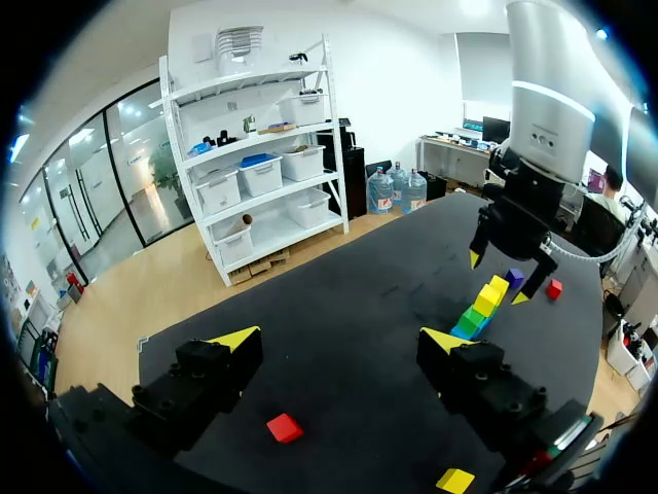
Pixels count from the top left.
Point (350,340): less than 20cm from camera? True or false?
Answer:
false
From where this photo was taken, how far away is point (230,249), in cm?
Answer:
139.2cm
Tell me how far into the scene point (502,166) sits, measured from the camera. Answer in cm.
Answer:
19.4cm
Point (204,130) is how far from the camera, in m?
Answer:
1.241m
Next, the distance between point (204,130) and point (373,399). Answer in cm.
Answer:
186.7cm
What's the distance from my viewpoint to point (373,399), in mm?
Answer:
236mm
